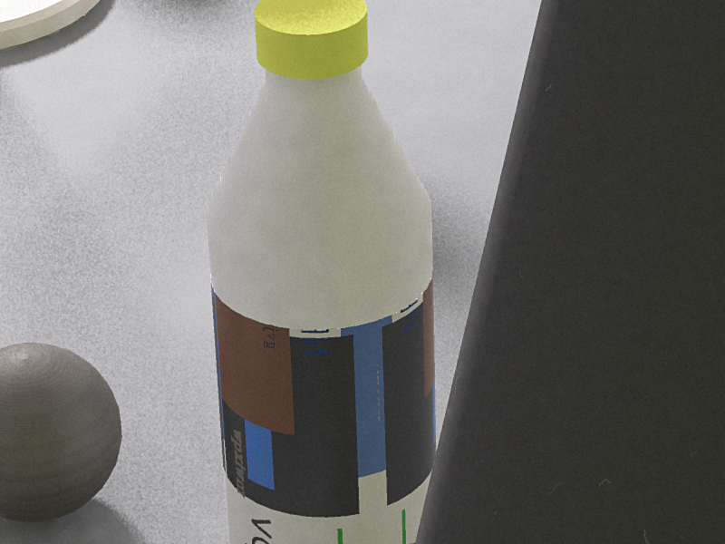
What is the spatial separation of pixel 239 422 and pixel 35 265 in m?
0.26

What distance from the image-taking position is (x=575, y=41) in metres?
0.34

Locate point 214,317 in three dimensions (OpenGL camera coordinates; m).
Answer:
(-0.042, -0.013, -0.749)

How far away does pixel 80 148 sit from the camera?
106.8 cm

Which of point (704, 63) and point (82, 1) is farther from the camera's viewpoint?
point (82, 1)

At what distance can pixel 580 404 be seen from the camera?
0.35 meters

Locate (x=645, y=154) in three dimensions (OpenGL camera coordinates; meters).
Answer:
(0.035, 0.015, -0.334)

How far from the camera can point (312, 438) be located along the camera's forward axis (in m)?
0.74

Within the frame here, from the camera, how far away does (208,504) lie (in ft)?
2.82

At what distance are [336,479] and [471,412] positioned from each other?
0.38m

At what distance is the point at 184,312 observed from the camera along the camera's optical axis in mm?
959

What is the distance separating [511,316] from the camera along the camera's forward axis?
360mm

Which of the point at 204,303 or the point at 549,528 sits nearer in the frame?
the point at 549,528

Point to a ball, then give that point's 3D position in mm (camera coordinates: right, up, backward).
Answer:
[53,432], at (-95, -49, -819)

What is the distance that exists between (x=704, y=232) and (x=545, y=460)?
0.04 meters

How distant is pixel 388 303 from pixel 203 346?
8.78 inches

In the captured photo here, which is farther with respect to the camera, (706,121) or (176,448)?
(176,448)

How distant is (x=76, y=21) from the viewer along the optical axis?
45.99 inches
